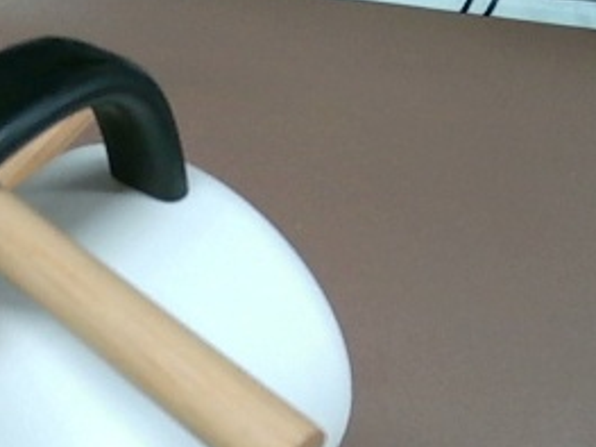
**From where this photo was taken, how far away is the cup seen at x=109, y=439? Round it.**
13 centimetres.

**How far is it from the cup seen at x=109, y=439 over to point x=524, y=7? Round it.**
50 centimetres.

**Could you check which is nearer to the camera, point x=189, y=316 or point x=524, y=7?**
Point x=189, y=316.

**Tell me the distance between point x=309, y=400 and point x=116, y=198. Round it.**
5 centimetres.

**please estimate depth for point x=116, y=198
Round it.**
15 centimetres.

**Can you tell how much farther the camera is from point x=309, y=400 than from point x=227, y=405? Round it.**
6 centimetres.

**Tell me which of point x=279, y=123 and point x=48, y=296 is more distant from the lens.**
Point x=279, y=123.

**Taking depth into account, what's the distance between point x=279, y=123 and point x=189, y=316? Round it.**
36 centimetres.

